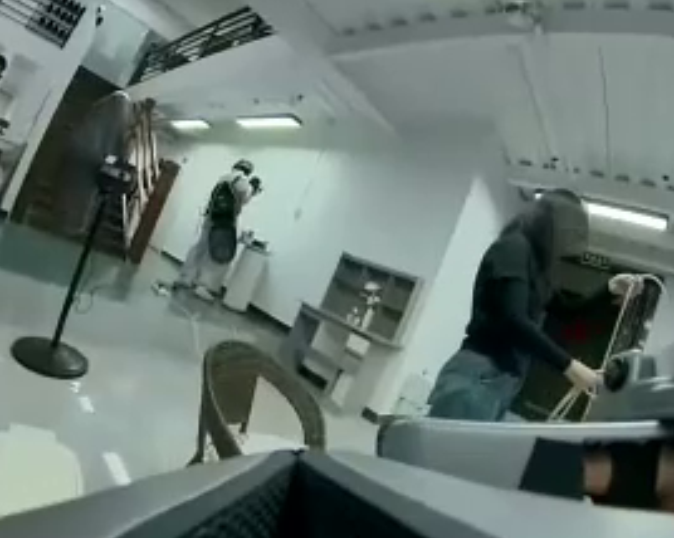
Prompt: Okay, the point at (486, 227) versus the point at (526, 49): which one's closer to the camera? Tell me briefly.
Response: I'd say the point at (526, 49).

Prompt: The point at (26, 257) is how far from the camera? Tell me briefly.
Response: 2.15 meters from the camera.

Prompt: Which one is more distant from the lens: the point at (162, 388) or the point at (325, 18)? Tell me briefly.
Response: the point at (325, 18)

